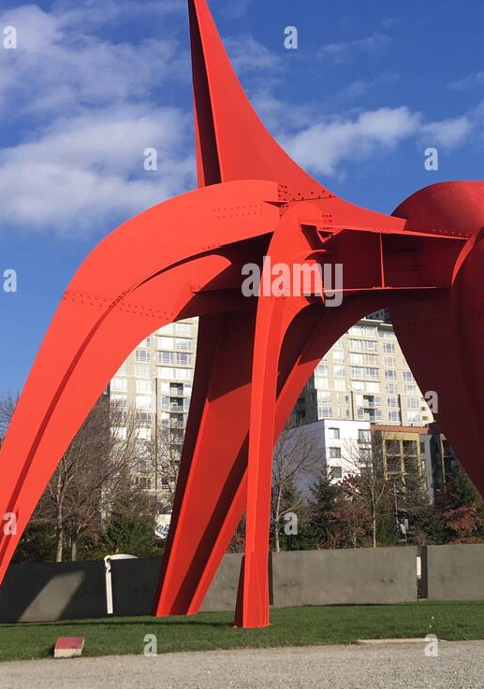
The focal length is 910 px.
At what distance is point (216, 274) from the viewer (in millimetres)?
19485

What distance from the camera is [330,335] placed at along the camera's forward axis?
21619mm

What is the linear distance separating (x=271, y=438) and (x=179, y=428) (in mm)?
62751

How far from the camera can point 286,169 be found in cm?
2026

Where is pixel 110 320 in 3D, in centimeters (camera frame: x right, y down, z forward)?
(-240, -45, 1698)

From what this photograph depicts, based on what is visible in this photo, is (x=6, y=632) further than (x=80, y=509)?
No

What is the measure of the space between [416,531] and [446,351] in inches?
1452

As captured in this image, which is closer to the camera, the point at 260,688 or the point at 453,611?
the point at 260,688

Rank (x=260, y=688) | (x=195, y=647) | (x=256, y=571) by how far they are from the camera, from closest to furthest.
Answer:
(x=260, y=688)
(x=195, y=647)
(x=256, y=571)

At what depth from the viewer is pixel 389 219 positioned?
67.2ft

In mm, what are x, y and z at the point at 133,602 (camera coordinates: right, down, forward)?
(-2806, 6709, 24138)

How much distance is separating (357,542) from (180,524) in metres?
32.7

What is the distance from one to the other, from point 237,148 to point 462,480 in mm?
42826

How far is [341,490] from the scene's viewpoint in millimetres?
55950

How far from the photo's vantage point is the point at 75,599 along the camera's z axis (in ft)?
79.5

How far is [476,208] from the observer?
19.9 metres

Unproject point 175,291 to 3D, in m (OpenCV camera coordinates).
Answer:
(-1.34, -1.09, 18.73)

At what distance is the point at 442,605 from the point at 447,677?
13.0m

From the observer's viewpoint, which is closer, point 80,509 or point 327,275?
point 327,275

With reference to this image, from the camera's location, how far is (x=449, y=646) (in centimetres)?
1311

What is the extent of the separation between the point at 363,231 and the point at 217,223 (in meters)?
3.56

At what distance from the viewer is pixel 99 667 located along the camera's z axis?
11928mm

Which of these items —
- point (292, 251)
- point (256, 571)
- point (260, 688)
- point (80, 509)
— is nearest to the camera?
point (260, 688)
